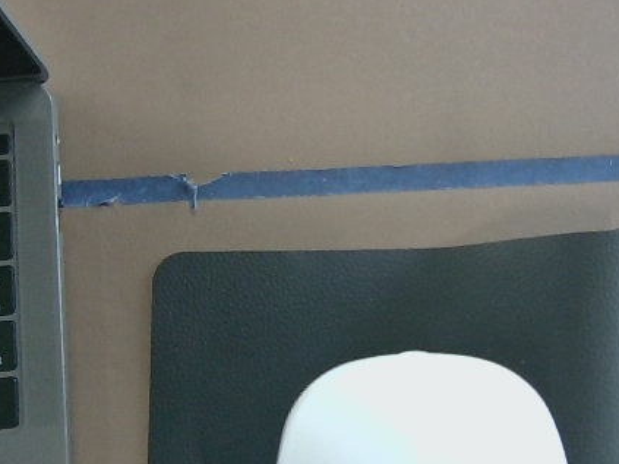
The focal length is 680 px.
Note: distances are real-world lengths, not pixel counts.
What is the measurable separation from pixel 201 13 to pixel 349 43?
0.057 metres

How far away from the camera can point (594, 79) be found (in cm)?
25.3

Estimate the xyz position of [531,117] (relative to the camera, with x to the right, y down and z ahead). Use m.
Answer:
(0.084, -0.043, 0.252)

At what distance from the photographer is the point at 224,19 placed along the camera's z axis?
0.263 metres

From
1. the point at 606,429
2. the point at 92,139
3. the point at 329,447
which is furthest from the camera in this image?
the point at 92,139

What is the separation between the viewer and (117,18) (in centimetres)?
26.4

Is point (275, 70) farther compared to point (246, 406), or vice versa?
point (275, 70)

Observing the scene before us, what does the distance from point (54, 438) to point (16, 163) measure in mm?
96

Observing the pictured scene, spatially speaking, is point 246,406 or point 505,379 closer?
point 505,379

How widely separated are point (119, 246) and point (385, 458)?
0.131 m

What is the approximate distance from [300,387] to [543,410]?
0.088 m

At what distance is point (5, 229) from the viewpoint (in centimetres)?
24.5

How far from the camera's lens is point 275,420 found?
23.7 centimetres

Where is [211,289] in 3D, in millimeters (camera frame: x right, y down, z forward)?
(-35, 20, 246)

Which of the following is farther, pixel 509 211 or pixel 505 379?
pixel 509 211

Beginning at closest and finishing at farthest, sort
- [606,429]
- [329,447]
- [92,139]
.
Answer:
1. [329,447]
2. [606,429]
3. [92,139]

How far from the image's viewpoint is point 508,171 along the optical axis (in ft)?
0.816

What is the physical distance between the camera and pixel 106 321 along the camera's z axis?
24.5 centimetres

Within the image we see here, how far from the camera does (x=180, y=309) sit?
24.5cm

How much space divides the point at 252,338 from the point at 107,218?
6.8 centimetres

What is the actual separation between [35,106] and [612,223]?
0.699 ft

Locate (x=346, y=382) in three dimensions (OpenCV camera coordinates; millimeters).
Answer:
(10, 40, 180)

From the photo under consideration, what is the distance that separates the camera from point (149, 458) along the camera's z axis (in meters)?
0.237
